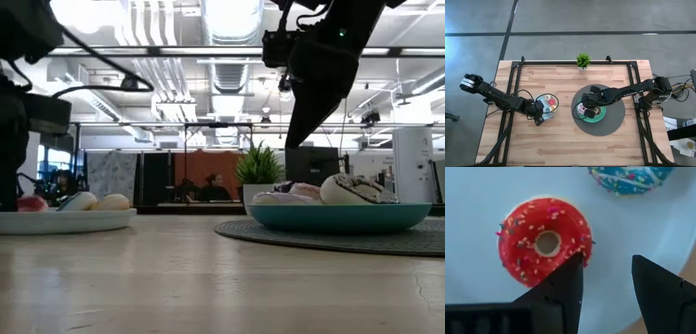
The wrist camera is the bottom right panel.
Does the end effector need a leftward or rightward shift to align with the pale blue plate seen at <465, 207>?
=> left
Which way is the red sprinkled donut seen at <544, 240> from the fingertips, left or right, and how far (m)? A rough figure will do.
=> left: 0.04
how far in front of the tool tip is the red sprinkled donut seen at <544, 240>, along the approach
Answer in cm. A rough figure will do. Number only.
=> 1
